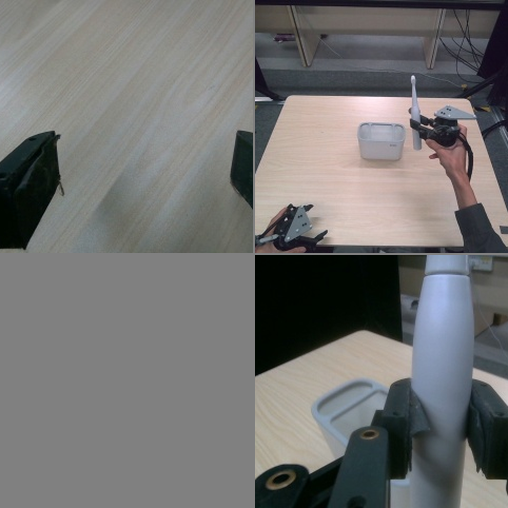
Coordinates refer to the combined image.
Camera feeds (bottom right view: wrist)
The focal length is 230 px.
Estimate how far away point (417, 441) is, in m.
0.094
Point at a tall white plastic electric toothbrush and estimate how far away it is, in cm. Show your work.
Location: (441, 360)
Opposite edges: (411, 380), (471, 383)
Size in pixels = sqrt((471 - 411)**2 + (383 - 380)**2) = 60 px
True size ~ 2.4 cm
Depth = focal length * true size / size in pixels = 230 * 2.4 / 60 = 9.2 cm
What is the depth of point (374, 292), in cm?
114.2
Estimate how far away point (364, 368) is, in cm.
50.3
